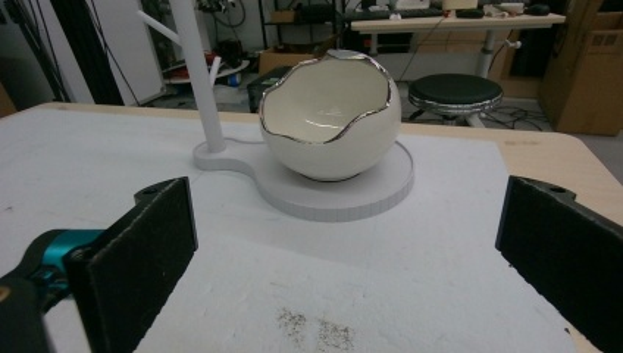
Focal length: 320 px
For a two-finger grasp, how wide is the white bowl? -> Approximately 12.5 centimetres.
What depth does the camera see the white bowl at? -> Approximately 35.6 centimetres.
